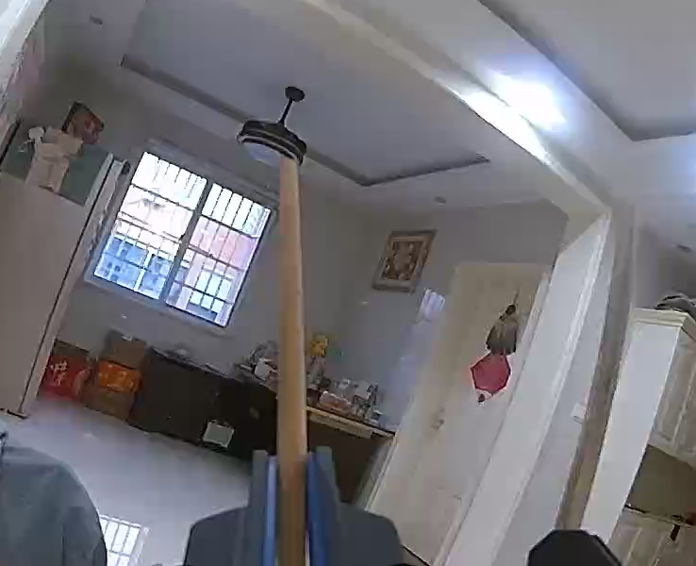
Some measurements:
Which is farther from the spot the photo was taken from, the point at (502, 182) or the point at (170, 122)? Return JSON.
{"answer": "point at (170, 122)"}

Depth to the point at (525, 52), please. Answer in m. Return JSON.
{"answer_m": 2.39}

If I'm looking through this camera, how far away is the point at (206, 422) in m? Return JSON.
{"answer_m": 4.46}

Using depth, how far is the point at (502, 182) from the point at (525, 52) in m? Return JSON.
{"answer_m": 1.55}

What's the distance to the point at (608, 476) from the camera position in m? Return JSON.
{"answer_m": 3.06}

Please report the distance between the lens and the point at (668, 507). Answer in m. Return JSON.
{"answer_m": 3.22}

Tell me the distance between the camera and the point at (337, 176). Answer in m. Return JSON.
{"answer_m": 5.03}

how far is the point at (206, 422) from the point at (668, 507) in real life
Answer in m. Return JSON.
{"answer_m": 3.53}

